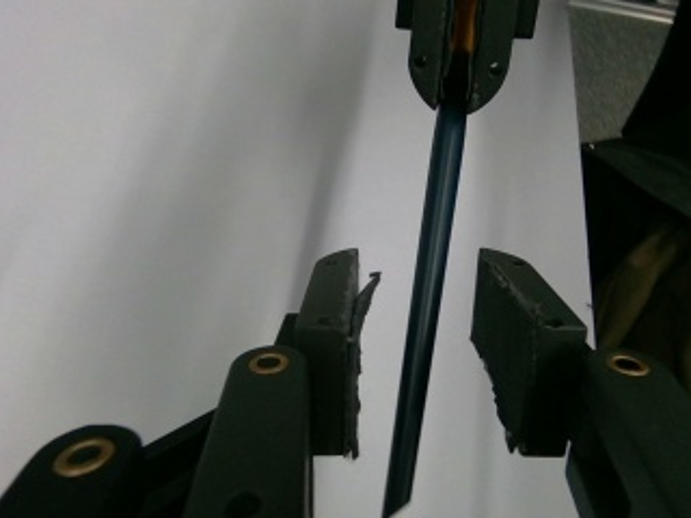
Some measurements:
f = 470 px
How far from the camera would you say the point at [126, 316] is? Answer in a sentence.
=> The camera's distance to the point at [126, 316] comes out to 208 millimeters.
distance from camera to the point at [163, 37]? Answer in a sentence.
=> The point at [163, 37] has a depth from the camera of 265 millimeters.
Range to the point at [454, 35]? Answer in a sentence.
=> In camera coordinates, the point at [454, 35] has a depth of 112 millimeters.
